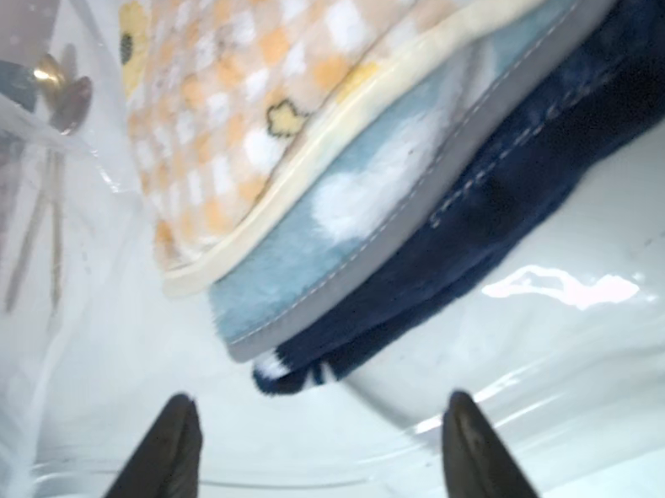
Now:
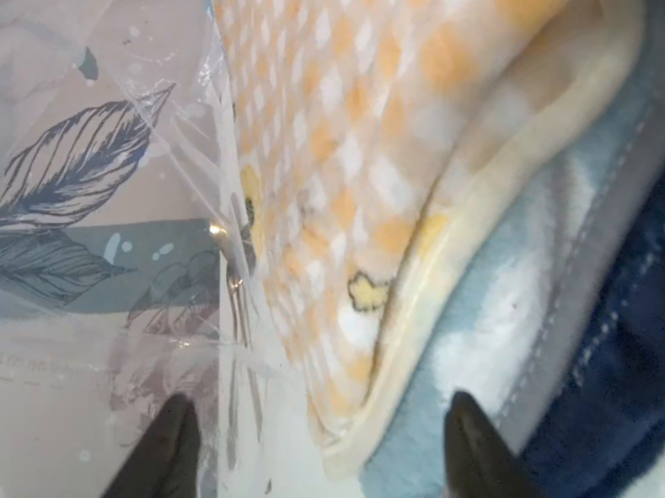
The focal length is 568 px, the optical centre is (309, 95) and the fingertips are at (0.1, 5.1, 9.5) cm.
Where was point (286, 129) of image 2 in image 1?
out of view
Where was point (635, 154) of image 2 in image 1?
[541, 50]
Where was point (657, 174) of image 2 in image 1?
[551, 69]
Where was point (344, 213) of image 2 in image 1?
[272, 50]
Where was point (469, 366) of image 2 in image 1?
[353, 199]
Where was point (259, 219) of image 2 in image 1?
[140, 55]
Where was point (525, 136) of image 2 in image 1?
[470, 12]
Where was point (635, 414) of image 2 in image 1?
[482, 243]
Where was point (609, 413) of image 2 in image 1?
[460, 243]
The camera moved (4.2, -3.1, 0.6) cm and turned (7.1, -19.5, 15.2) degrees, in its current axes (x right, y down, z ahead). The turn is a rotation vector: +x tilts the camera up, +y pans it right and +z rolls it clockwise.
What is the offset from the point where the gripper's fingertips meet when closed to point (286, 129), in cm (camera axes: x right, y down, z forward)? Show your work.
Match in image 1: out of view, so can't triangulate
Depth ≈ 23.3 cm
Right of the camera = (x - centre x) * depth / focal length = (286 - 309) * 23.3 / 568 = -0.9 cm
Down from the camera = (y - centre y) * depth / focal length = (129 - 95) * 23.3 / 568 = 1.4 cm
From the fingertips = (right, down, depth) - fingertips = (-0.9, 1.4, 23.3) - (0.1, 5.1, 9.5) = (-1.0, -3.7, 13.8) cm
Would the fingertips close on that exact spot? no
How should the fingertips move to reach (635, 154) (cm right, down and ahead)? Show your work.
Match in image 1: (541, 50)
Lens distortion: small
Corrected for the turn = (541, 50) rotated by (-7.1, 19.5, -15.2) degrees = (792, 16)
Disparity in x = 792 - 635 = 157 px
Pixels from centre = 792 - 309 = 483 px
Depth = (focal length * move right - pixels from centre * move ahead) / disparity = (568 * 4.2 - 483 * 0.6) / 157 = (2385.6 - 289.8) / 157 = 2095.8 / 157 = 13.3 cm
Right of the camera = (x - centre x) * depth / focal length = (635 - 309) * 13.3 / 568 = 7.6 cm
Down from the camera = (y - centre y) * depth / focal length = (154 - 95) * 13.3 / 568 = 1.4 cm
From the fingertips = (right, down, depth) - fingertips = (7.6, 1.4, 13.3) - (0.1, 5.1, 9.5) = (7.5, -3.7, 3.8) cm
Would the fingertips close on that exact spot? no
